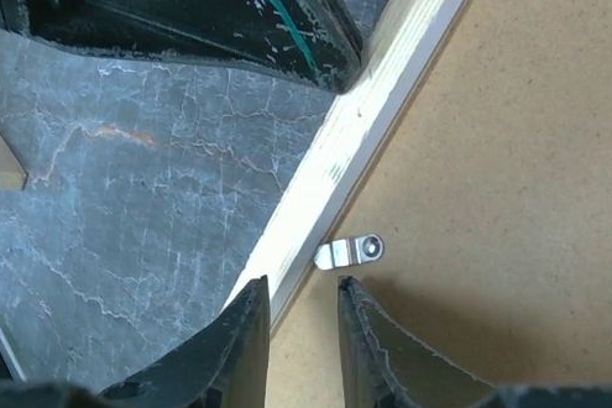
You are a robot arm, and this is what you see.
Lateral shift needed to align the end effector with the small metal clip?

0.014 meters to the right.

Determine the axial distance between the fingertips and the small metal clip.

0.010 meters.

